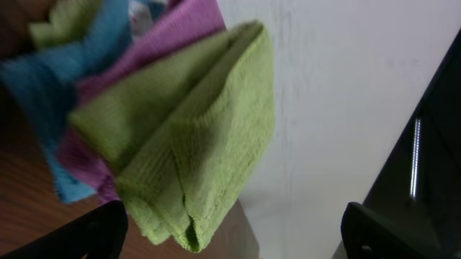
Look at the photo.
Operator: Lateral shift needed to align the end effector with the cloth near (x=188, y=110)?
A) left 0.8 inches
B) right 0.8 inches
Robot: A
Operator: Along the gripper's pointing direction, how far is the fingertip plane from the cloth near (x=188, y=110)?
A) 1.3 inches
B) 1.9 inches
C) 0.9 inches
D) 2.8 inches
Robot: A
Operator: Determine the vertical component, in the gripper camera image, of the cloth near (x=188, y=110)'s offset from the gripper's pointing line.
A) down 1.2 inches
B) up 1.2 inches
Robot: B
